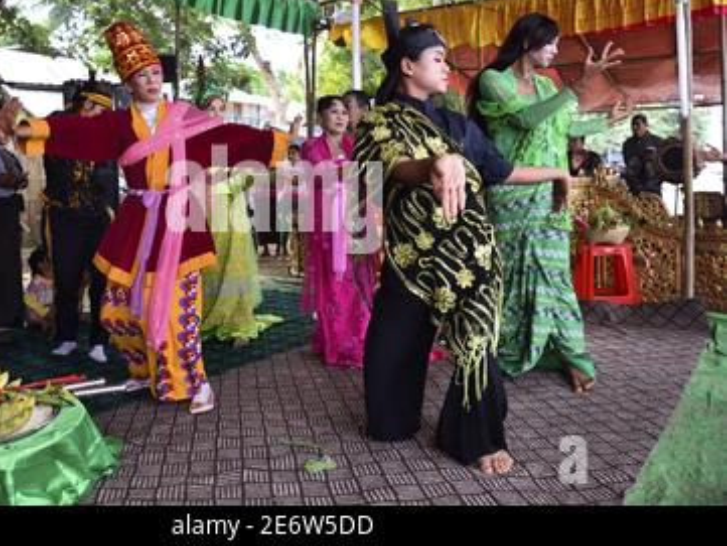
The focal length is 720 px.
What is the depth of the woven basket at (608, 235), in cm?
526.6
